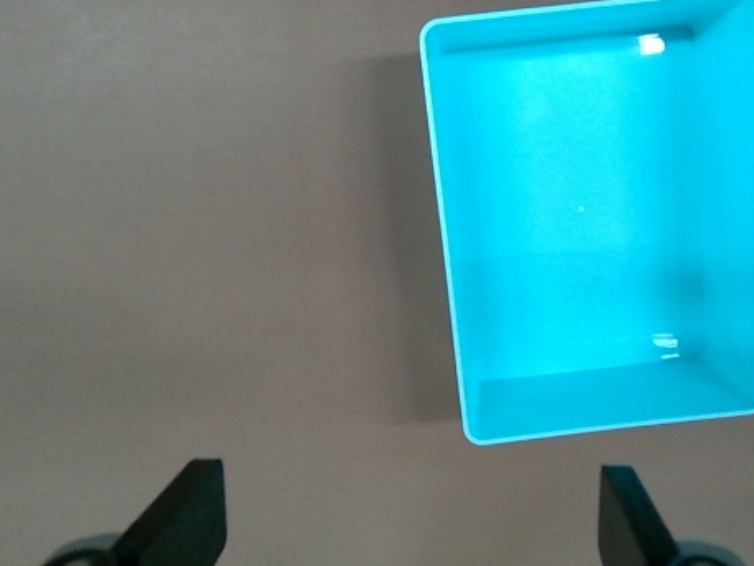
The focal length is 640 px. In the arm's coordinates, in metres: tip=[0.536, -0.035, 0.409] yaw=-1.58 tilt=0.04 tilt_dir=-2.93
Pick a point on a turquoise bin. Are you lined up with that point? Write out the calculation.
Turquoise bin: pixel (589, 222)
Going straight down, the gripper lands at: (439, 236)
Offset right in the image ≈ 0.134 m
Offset up in the image ≈ 0.010 m
Image right, in the arm's axes = (cos(yaw), sin(yaw)) = (cos(-1.58), sin(-1.58)) = (-0.009, -1.000)
Image up, in the arm's axes = (-sin(yaw), cos(yaw)) = (1.000, -0.009)
Move = offset right × image right + offset up × image up = 0.134 × (-0.009, -1.000) + 0.010 × (1.000, -0.009) = (0.009, -0.134) m
Goal = tip + move = (0.536, -0.035) + (0.009, -0.134) = (0.545, -0.169) m
Distance to move = √(0.009² + (-0.134)²) = 0.134 m
Lined up (within 0.02 m)? 0.134 ≥ 0.02, so no
